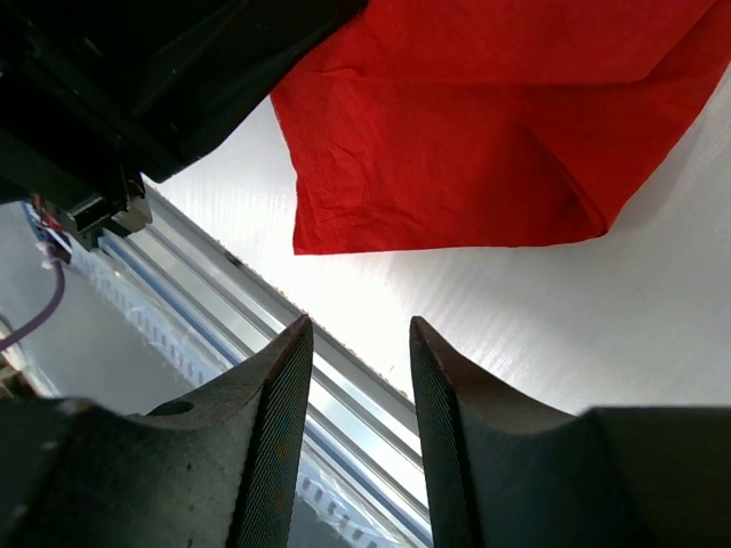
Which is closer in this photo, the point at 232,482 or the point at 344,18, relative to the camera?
the point at 232,482

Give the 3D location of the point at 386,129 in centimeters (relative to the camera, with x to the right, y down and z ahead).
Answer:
(0.7, -5.0, 15.6)

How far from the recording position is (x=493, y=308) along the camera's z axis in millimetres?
162

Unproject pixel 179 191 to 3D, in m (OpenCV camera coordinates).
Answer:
(-0.109, -0.048, 0.259)

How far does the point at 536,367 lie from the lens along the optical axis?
0.160 metres

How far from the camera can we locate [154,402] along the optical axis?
0.424m

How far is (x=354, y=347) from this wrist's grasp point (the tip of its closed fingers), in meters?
0.070

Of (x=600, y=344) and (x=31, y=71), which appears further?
(x=600, y=344)

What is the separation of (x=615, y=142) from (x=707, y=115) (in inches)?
0.78

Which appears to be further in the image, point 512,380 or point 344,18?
point 512,380

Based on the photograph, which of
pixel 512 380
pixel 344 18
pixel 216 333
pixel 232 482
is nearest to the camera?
pixel 232 482

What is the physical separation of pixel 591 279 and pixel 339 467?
19.2 centimetres

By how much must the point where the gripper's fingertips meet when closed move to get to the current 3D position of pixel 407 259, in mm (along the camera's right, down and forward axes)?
(19, -23, 28)

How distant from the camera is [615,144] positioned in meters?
0.114

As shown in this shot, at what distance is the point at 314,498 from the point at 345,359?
13.7cm

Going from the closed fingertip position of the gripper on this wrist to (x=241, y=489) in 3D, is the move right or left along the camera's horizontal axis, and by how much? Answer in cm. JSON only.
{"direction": "left", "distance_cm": 1.7}

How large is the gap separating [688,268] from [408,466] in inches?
6.27

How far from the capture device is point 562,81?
0.117 metres

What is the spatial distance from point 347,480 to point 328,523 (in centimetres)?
6.4

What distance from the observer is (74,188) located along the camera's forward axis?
0.365 ft

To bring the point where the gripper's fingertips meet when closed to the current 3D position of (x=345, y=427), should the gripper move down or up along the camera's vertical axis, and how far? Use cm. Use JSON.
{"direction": "down", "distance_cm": 6.7}

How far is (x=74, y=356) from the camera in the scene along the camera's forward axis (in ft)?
1.731

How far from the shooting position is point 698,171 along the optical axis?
0.111 metres

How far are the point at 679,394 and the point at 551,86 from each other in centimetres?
9.9

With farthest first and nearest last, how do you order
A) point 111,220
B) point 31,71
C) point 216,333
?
point 216,333 > point 111,220 > point 31,71

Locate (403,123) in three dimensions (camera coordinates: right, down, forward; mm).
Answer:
(12, -51, 151)

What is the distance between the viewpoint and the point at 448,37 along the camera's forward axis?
0.132 metres
